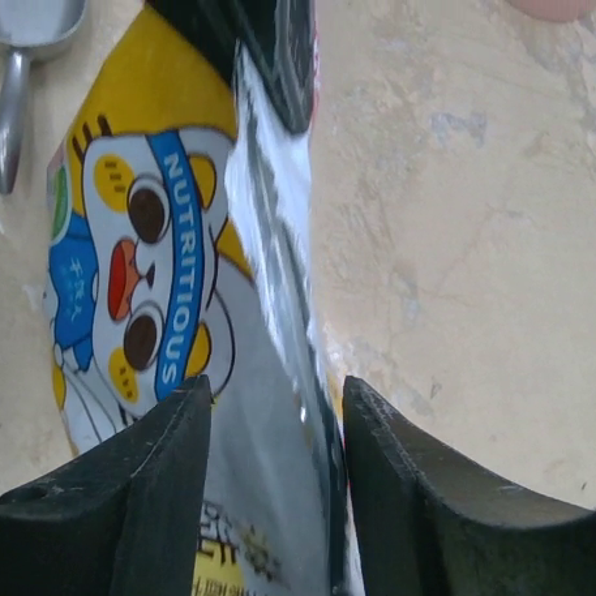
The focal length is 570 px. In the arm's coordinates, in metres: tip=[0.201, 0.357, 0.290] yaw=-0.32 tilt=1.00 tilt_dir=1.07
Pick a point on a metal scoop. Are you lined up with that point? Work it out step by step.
Metal scoop: pixel (29, 26)
Where the gripper would land if lowered vertically: (175, 416)
Gap right in the picture ≈ -0.114 m
Gap up in the picture ≈ 0.272 m
Picture right, in the arm's axes = (cos(yaw), sin(yaw)) = (cos(-0.32), sin(-0.32)) = (0.949, -0.315)
Picture up, in the arm's axes = (-sin(yaw), cos(yaw)) = (0.315, 0.949)
Move = gap right · picture right + gap up · picture up = -0.114 · (0.949, -0.315) + 0.272 · (0.315, 0.949) = (-0.023, 0.294) m
Target = tip + move = (0.201, 0.357) + (-0.023, 0.294) = (0.178, 0.651) m
Distance to move = √((-0.023)² + 0.294²) = 0.295 m
Lined up (within 0.02 m)? 0.295 ≥ 0.02, so no
